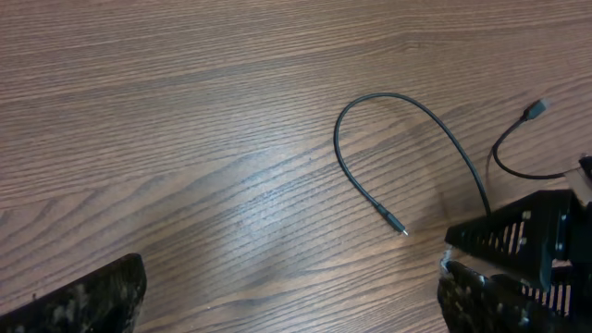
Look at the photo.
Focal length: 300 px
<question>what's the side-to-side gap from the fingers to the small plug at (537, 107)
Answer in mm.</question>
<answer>305mm right</answer>
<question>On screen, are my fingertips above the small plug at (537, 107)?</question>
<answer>No</answer>
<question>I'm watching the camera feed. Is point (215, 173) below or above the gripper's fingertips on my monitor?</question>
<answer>Above</answer>
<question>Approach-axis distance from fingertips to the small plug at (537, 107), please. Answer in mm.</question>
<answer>Approx. 301mm</answer>
